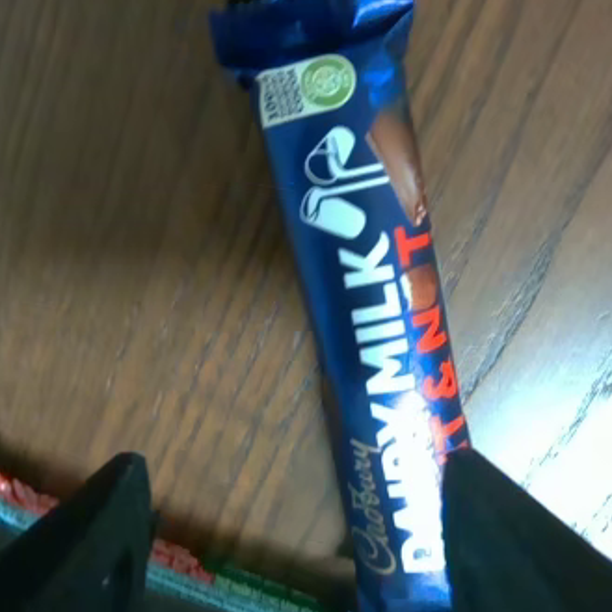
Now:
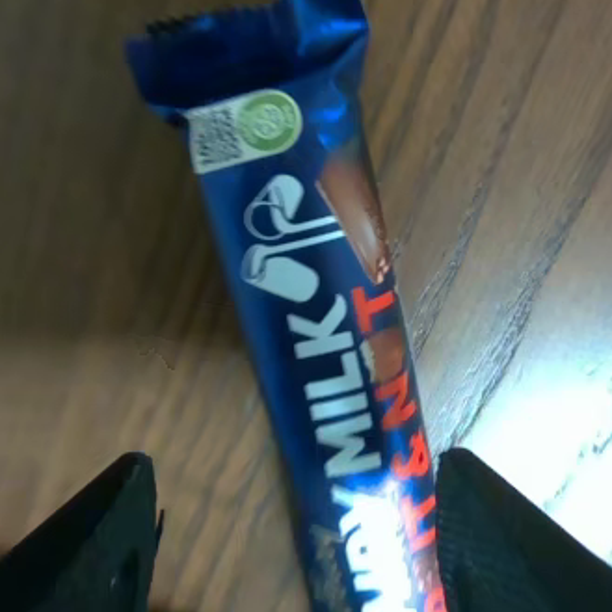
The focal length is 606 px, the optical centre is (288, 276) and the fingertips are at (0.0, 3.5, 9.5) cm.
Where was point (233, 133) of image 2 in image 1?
[297, 90]
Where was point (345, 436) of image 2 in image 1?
[384, 357]
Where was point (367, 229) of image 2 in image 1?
[408, 177]
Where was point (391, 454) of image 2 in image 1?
[424, 377]
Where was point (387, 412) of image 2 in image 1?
[422, 338]
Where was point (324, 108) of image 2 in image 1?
[375, 71]
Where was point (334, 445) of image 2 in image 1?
[374, 366]
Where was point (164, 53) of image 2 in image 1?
[240, 22]
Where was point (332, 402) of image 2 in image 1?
[374, 327]
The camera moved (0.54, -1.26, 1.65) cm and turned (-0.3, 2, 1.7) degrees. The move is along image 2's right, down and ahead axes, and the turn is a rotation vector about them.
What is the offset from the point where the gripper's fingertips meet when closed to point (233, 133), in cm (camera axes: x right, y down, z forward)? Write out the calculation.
Same point in image 1: (297, 90)
Lens distortion: small
Corrected for the turn = (297, 90) rotated by (0.3, -2, -1.7) degrees = (270, 87)
Disparity in y = 87 - 133 = -46 px
Pixels from centre = 87 - 276 = -189 px
Depth = (focal length × move down - pixels from centre × move ahead) / disparity = (606 × (-1.26) - (-189) × 1.65) / (-46) = (-763.56 - (-311.85)) / (-46) = -451.71 / (-46) = 9.8 cm
Right of the camera = (x - centre x) × depth / focal length = (233 - 288) × 9.8 / 606 = -0.9 cm
Down from the camera = (y - centre y) × depth / focal length = (133 - 276) × 9.8 / 606 = -2.3 cm
From the fingertips = (right, down, depth) - fingertips = (-0.9, -2.3, 9.8) - (0.0, 3.5, 9.5) = (-0.9, -5.8, 0.3) cm
If I closed now, would that point be between the fingertips? no
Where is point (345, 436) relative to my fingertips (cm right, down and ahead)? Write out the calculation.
Same point in image 1: (384, 357)
Lens distortion: small
Corrected for the turn = (384, 357) rotated by (0.3, -2, -1.7) degrees = (365, 351)
Disparity in y = 351 - 436 = -85 px
Pixels from centre = 351 - 276 = 75 px
Depth = (focal length × move down - pixels from centre × move ahead) / disparity = (606 × (-1.26) - 75 × 1.65) / (-85) = (-763.56 - 123.75) / (-85) = -887.31 / (-85) = 10.4 cm
Right of the camera = (x - centre x) × depth / focal length = (345 - 288) × 10.4 / 606 = 1.0 cm
Down from the camera = (y - centre y) × depth / focal length = (436 - 276) × 10.4 / 606 = 2.7 cm
From the fingertips = (right, down, depth) - fingertips = (1.0, 2.7, 10.4) - (0.0, 3.5, 9.5) = (1.0, -0.8, 0.9) cm
If I closed now, would that point be between the fingertips? maybe
